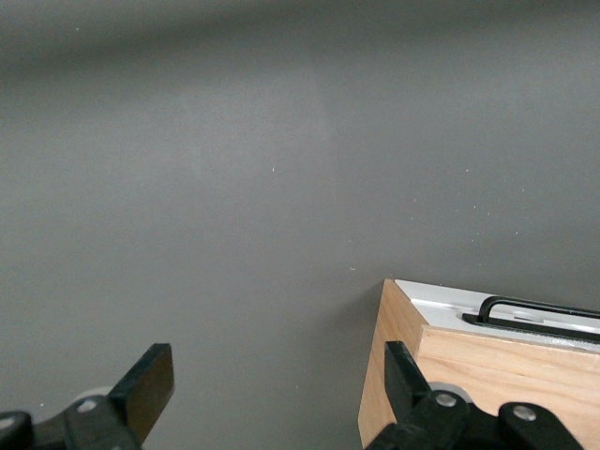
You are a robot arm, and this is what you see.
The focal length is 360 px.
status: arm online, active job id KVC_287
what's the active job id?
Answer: KVC_287
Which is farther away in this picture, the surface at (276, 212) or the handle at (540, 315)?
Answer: surface at (276, 212)
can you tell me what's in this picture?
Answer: a plain grey surface with a light wooden box-like cabinet in the lower right that has a white panel and a black handle, plus two black gripper fingers along the bottom edge.
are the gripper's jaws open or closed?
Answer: open
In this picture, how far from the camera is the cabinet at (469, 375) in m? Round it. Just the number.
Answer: 0.39
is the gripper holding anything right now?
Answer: no, nothing held
